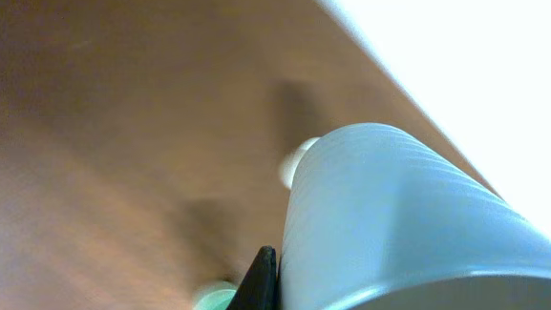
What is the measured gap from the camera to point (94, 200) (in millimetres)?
368

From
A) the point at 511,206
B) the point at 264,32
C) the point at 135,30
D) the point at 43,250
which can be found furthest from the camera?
the point at 511,206

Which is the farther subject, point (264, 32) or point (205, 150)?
point (264, 32)

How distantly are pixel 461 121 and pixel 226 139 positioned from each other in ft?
1.287

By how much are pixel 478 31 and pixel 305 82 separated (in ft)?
0.773

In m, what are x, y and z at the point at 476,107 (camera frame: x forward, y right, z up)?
(0.469, 0.314, 0.074)

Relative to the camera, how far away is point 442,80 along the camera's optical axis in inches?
18.59

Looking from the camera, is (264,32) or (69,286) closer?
(69,286)

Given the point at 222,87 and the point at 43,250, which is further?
the point at 222,87

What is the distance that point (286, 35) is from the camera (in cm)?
47.0

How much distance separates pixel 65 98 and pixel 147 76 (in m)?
0.095

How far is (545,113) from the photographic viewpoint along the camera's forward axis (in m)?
0.403

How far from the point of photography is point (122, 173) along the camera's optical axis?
380 millimetres

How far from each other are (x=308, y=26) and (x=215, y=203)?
307 millimetres

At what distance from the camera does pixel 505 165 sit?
0.522 metres

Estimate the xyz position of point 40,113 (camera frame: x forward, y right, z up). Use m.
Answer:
(0.359, -0.269, 0.047)

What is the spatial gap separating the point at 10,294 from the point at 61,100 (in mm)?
216

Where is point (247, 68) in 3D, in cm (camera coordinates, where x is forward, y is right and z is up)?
(44.5, -3.9, 12.5)

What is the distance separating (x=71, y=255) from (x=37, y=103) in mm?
177

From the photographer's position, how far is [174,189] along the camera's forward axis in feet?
1.303

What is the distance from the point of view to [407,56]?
1.584 ft

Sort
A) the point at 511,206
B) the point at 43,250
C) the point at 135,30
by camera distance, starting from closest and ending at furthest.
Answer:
the point at 43,250, the point at 135,30, the point at 511,206

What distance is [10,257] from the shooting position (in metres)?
0.338
